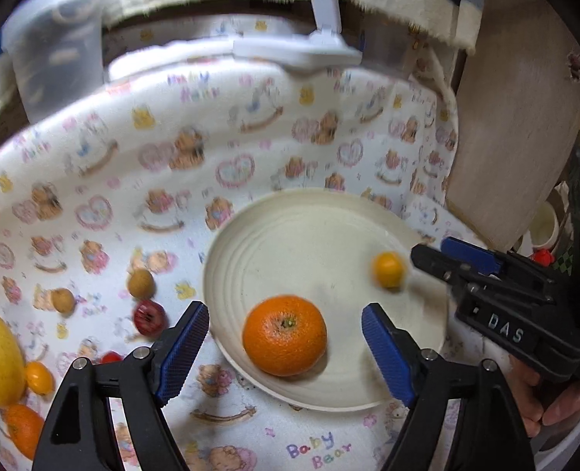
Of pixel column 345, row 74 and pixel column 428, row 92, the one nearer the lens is pixel column 345, row 74.
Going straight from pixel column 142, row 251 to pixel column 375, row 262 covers 8.2 inches.
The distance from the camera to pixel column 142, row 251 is 7.4 inches.
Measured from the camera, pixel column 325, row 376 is 5.4 inches away.
